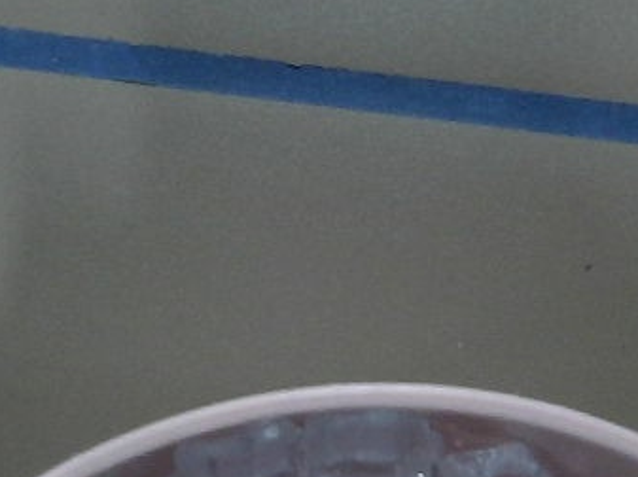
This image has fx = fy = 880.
Question: What distance is the spot at (351, 373) from the camera at? No need to be exact.
Answer: 23 cm

Question: Find the distance between the spot at (334, 116) and the camera. No need to be exact.
Answer: 23 cm

Question: Determine whether the spot at (40, 14) is positioned at a distance of less than 47 cm from the camera.
Answer: yes

Question: What's the as-the-crow-flies distance from the spot at (351, 373) to the spot at (601, 55)? No need to be exact.
Answer: 10 cm

Question: farther from camera: the spot at (468, 407) or the spot at (375, 21)?
Answer: the spot at (375, 21)

Question: Give me the range from the camera to the spot at (601, 55). No need to be exact.
Answer: 23 cm

Question: If I drew a straight line from the spot at (468, 407) to the spot at (375, 21), how long would it be? No need to be exact.
Answer: 13 cm

